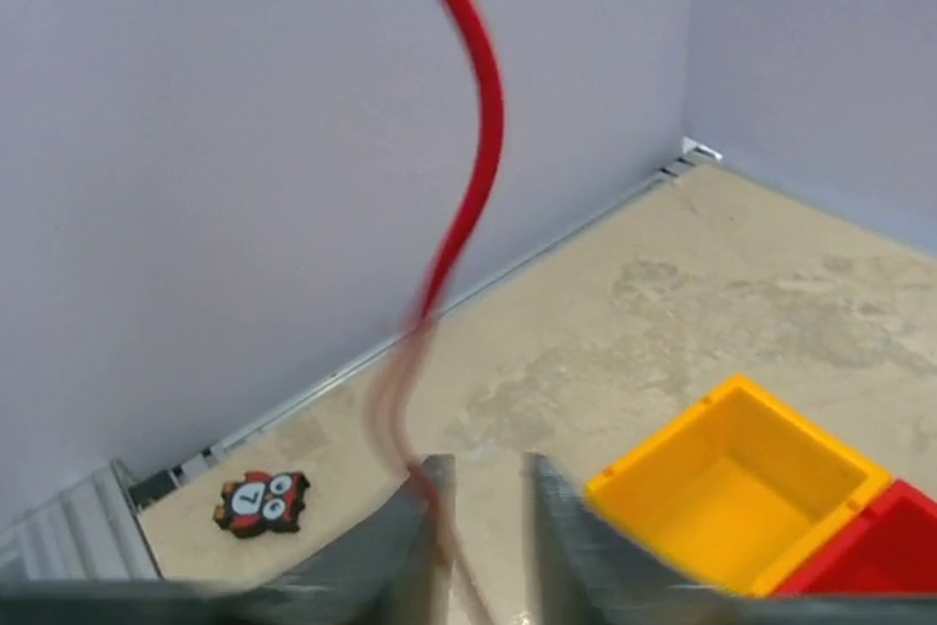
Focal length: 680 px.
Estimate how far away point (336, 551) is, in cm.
9.1
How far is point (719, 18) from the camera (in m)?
0.72
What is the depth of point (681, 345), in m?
0.61
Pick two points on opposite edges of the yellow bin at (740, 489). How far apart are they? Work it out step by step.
Actual size: about 11.8 cm
Edges: (677, 419), (805, 560)
Apparent size = sqrt((805 - 677)^2 + (560 - 419)^2) = 190 px
